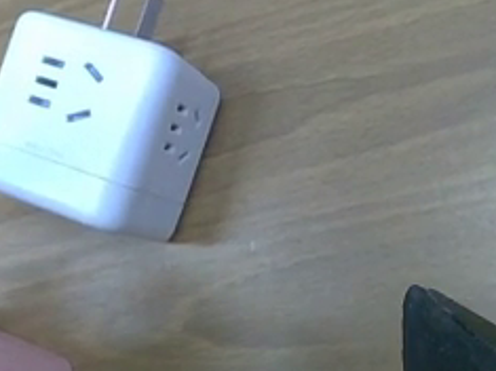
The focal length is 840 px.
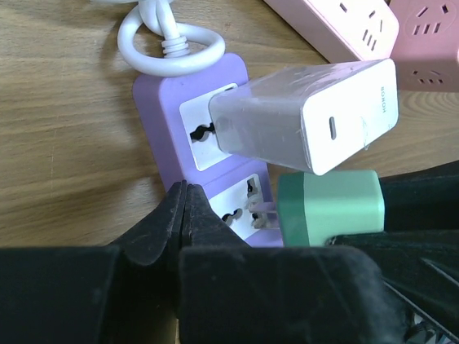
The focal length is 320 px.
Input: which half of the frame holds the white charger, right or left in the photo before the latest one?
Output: Left
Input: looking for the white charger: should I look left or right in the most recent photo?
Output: Right
